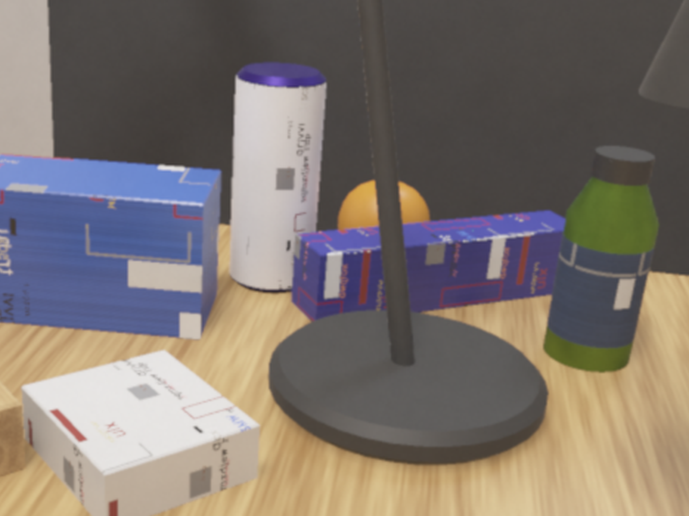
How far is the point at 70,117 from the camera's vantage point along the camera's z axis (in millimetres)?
1084

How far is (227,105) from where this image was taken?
3.477 ft

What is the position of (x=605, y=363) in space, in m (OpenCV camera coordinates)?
(0.142, 0.058, 0.551)

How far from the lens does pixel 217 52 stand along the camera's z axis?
40.99 inches

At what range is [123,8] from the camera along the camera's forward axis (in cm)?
103.6

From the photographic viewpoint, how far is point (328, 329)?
53.4cm

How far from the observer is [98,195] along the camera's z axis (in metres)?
0.521

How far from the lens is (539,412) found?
476 millimetres

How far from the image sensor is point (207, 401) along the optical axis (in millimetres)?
431

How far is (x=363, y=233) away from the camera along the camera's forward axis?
1.971ft
